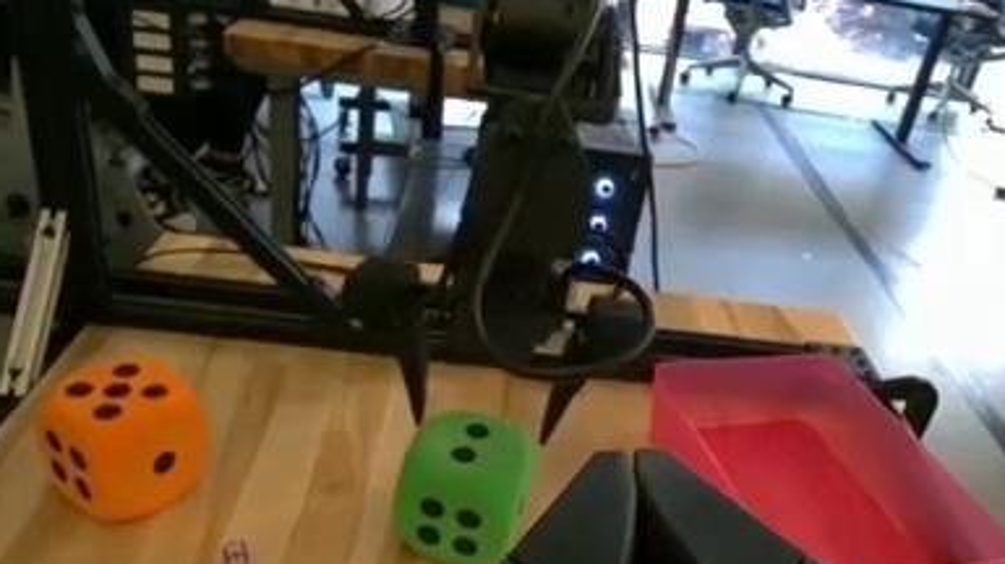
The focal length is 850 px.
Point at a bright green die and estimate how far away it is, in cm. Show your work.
Location: (471, 460)
Endpoints: (439, 559), (486, 416)
Span in the image = sqrt((486 - 439)**2 + (559 - 416)**2) = 151 px
Actual span ~ 10.2 cm
Depth = focal length * actual span / span in the image = 850 * 10.2 / 151 = 57.4 cm
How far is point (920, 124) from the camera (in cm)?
502.1
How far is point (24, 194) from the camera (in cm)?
260.0
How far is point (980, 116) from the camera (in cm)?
491.7
